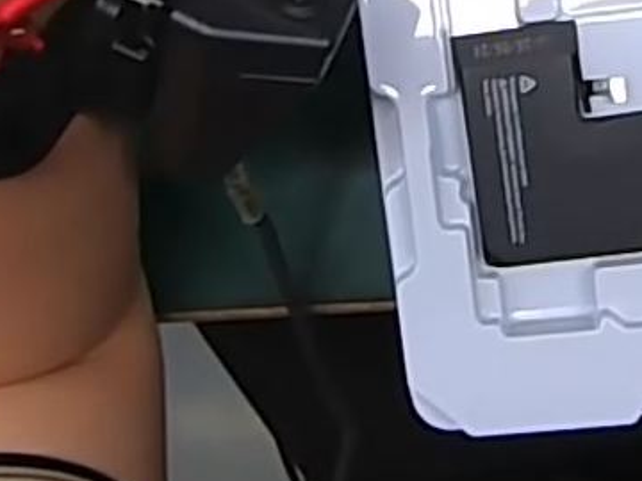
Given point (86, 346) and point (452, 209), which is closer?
point (452, 209)

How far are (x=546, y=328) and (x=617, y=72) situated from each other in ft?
0.218

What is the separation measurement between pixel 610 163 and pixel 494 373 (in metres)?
0.060

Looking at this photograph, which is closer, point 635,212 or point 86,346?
point 635,212

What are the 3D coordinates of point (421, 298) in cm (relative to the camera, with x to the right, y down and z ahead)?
(2.5, 1.4, 26.2)

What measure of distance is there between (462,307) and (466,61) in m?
0.061

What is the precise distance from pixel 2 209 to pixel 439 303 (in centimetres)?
10.2

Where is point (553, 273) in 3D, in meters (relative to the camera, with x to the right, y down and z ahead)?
(0.060, 0.009, 0.268)

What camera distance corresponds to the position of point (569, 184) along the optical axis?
0.257 m

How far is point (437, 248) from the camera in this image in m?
0.259

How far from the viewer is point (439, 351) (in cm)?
26.4

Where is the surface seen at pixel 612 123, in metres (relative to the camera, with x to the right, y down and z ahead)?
(0.072, -0.029, 0.254)

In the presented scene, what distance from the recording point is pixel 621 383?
255mm

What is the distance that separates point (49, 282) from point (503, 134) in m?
0.118

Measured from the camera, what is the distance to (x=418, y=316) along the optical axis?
26.3 cm

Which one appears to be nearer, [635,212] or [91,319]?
[635,212]

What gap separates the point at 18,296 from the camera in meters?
0.267

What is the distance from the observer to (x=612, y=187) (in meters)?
0.257

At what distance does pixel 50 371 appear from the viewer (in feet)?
0.966

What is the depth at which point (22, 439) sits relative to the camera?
281 millimetres

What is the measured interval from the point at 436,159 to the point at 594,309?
0.055 meters
